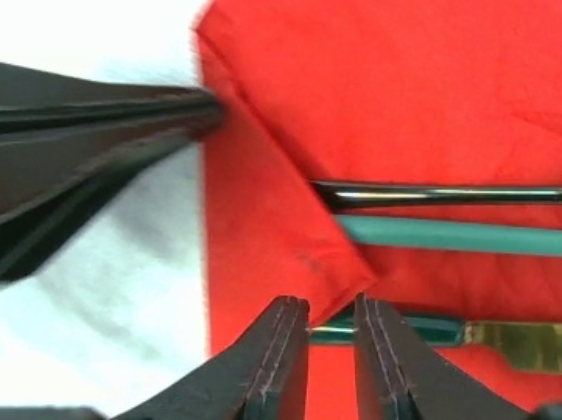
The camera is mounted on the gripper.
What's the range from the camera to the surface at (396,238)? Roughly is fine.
18 centimetres

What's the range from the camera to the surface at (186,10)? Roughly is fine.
20 centimetres

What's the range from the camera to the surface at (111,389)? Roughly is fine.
25 centimetres

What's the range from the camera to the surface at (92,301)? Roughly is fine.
25 centimetres

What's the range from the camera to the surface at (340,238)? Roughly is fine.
19 centimetres

